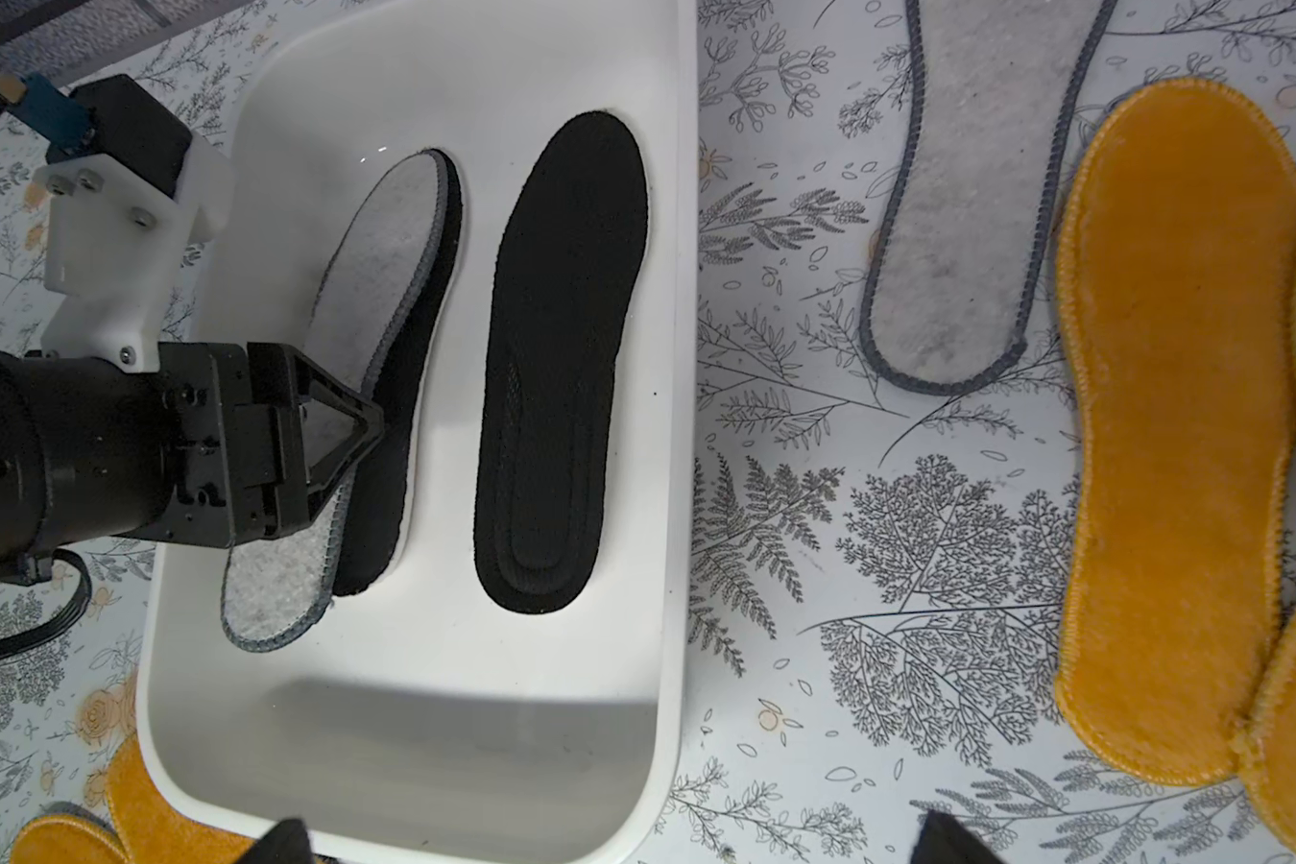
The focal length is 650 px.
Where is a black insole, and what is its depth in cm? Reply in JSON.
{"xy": [569, 258], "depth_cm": 31.8}
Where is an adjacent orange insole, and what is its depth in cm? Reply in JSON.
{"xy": [1189, 199], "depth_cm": 23.5}
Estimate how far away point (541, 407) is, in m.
0.305
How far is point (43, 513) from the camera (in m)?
0.187
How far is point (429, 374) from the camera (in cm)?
34.4
